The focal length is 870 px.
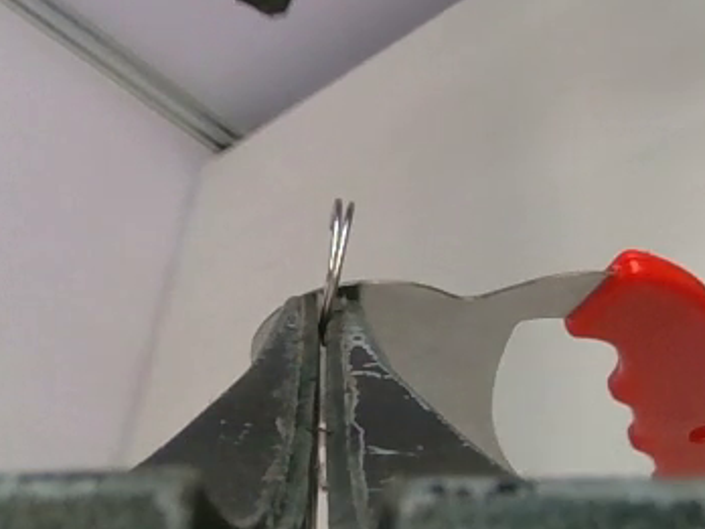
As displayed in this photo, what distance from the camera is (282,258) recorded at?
2.757 ft

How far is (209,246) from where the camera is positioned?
963 millimetres

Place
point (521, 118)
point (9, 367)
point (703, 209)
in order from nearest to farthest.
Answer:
point (703, 209) → point (521, 118) → point (9, 367)

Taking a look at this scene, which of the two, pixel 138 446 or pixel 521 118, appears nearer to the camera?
pixel 521 118

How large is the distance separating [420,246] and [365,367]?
594 mm

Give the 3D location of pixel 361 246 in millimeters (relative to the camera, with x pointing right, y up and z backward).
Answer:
(7, 17, -760)

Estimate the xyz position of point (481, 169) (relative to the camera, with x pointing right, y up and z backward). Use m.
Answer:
(0.102, 0.077, -0.692)

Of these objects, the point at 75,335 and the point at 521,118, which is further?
the point at 75,335

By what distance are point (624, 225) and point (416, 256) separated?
18.4 centimetres

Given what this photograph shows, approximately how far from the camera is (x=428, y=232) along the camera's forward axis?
2.301 ft

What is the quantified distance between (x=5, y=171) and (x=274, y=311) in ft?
1.062

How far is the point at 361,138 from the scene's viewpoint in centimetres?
84.6

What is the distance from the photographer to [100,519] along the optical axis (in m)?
0.034

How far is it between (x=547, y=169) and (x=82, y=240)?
51.8 cm

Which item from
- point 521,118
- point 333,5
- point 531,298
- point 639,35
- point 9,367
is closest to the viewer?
point 531,298

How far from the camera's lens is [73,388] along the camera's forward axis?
0.858 metres

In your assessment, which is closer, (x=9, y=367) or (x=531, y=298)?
(x=531, y=298)

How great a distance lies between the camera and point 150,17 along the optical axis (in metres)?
0.977

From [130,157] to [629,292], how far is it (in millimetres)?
927

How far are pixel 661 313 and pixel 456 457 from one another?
77 millimetres

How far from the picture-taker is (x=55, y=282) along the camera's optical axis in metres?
0.880

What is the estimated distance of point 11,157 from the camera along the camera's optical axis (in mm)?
888

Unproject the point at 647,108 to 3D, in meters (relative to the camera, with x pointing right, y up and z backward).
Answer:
(0.203, 0.108, -0.600)
